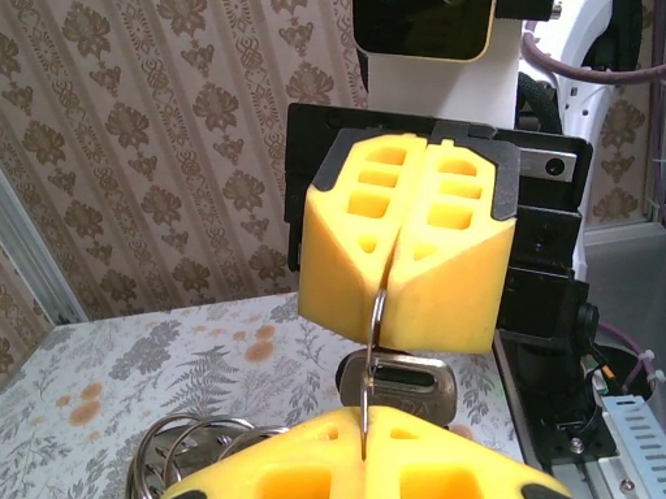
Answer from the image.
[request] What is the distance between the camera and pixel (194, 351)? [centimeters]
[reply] 73.8
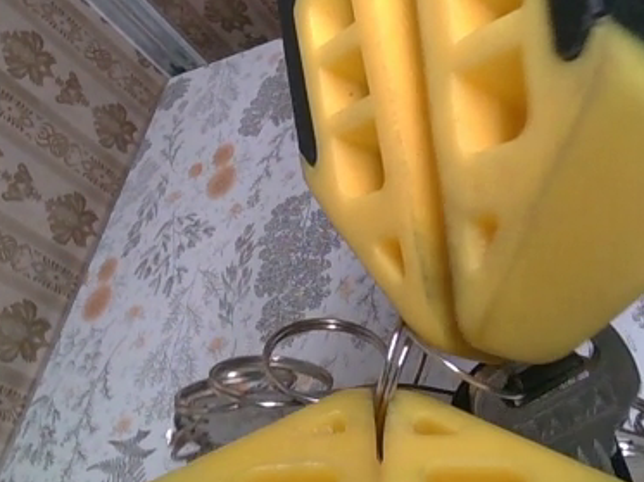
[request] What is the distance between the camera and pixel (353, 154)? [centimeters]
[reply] 9.7
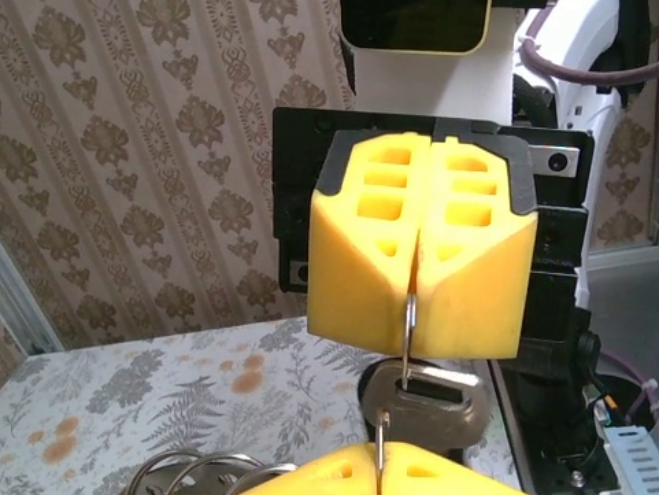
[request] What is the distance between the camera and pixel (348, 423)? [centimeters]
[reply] 59.0
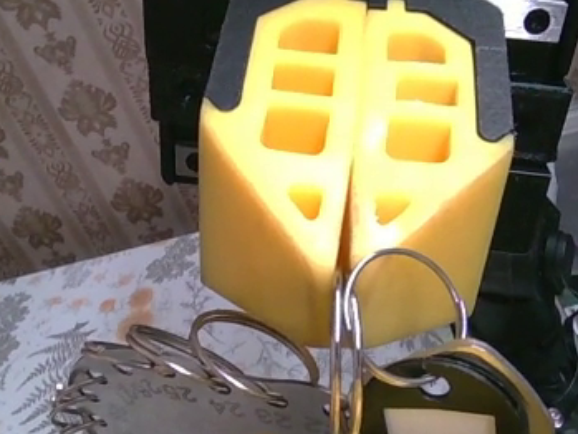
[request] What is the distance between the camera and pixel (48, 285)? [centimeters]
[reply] 76.7
